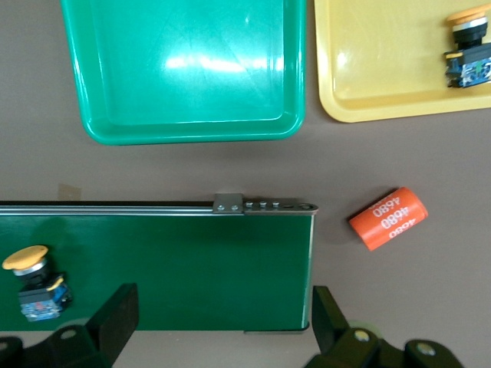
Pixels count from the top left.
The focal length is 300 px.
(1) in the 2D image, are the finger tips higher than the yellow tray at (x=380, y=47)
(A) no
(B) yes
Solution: (A)
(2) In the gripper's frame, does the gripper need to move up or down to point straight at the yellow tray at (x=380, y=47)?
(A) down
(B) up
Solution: (B)
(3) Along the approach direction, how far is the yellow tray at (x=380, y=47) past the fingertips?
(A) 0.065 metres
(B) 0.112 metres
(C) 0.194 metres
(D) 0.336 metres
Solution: (C)
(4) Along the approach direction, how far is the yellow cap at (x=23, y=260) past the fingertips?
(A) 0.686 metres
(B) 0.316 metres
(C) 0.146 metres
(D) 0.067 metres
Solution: (C)
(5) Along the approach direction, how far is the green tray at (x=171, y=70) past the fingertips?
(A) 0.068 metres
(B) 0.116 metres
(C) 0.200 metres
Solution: (C)
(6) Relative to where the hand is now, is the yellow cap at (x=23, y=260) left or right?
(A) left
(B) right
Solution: (A)
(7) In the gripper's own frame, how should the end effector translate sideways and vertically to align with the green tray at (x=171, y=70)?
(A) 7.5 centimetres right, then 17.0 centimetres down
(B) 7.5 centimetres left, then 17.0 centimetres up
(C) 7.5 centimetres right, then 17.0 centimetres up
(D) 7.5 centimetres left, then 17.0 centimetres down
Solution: (B)
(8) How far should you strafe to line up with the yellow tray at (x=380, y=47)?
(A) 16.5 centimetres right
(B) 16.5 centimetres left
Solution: (A)
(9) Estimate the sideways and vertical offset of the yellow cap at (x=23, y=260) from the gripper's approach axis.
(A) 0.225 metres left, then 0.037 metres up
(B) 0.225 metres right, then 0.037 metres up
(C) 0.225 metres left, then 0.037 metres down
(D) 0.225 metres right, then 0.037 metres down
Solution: (C)
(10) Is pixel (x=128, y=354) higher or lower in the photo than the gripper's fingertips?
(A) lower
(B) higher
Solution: (A)
